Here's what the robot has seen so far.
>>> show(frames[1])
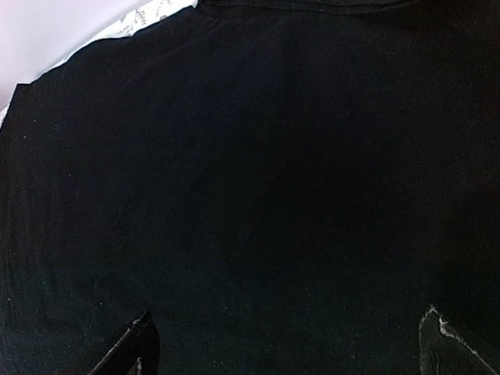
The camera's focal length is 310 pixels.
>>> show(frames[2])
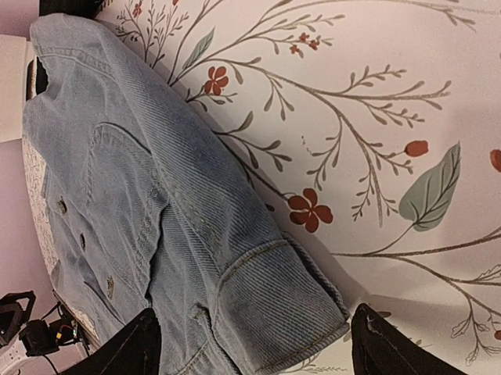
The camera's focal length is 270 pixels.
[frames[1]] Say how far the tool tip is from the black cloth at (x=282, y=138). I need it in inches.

4 inches

